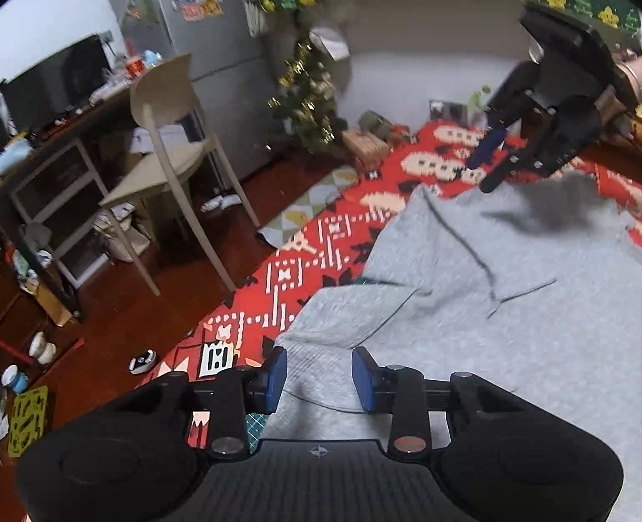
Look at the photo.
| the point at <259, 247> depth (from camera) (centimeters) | 116.8 |
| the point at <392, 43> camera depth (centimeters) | 105.9 |
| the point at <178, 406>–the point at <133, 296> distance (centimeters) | 127.9 |
